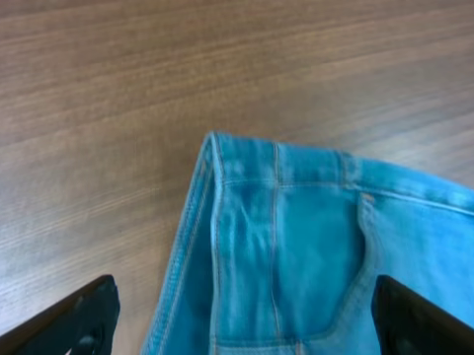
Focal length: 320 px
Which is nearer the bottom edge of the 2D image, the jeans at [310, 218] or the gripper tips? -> The gripper tips.
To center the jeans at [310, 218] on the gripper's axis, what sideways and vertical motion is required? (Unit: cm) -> 3.7 cm to the right / 3.2 cm down.
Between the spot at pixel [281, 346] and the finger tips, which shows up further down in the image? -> The spot at pixel [281, 346].
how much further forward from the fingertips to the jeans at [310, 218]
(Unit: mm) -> 89 mm.
